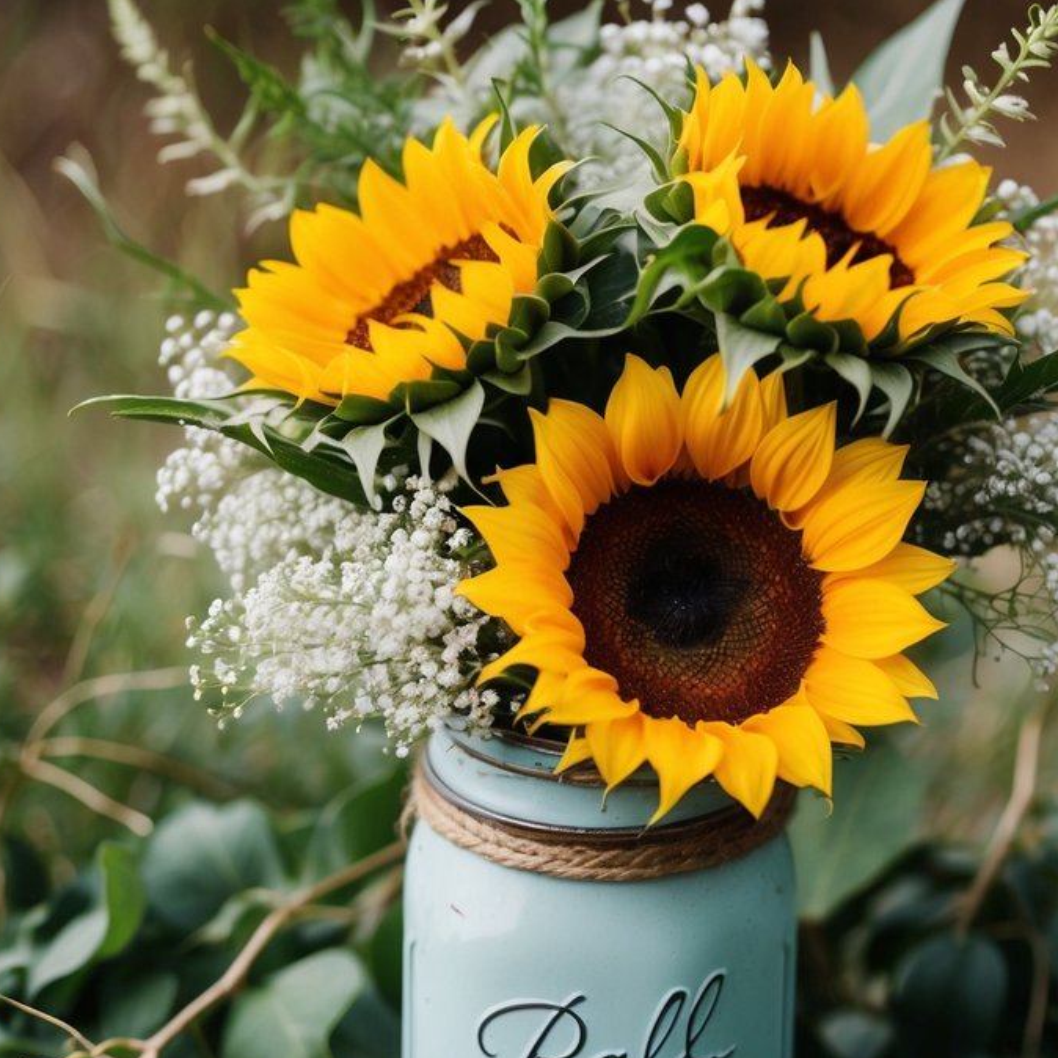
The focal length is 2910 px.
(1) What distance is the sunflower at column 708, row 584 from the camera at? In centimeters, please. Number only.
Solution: 62
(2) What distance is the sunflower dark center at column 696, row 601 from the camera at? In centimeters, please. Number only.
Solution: 62
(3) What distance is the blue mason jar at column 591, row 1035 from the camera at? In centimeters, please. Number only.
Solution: 64
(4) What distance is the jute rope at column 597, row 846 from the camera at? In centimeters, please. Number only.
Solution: 63
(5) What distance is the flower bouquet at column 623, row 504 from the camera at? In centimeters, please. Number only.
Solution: 62
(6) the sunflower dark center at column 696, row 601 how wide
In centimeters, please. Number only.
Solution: 6
